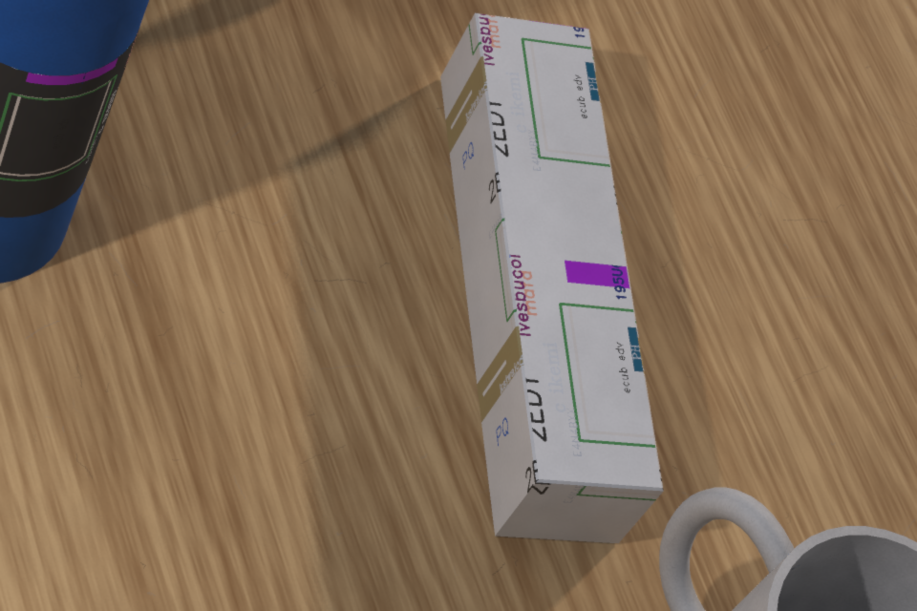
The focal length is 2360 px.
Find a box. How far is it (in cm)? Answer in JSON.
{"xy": [547, 285], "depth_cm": 79.8}
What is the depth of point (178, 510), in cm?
75.3
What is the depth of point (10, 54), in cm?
67.5
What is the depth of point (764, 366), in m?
0.86
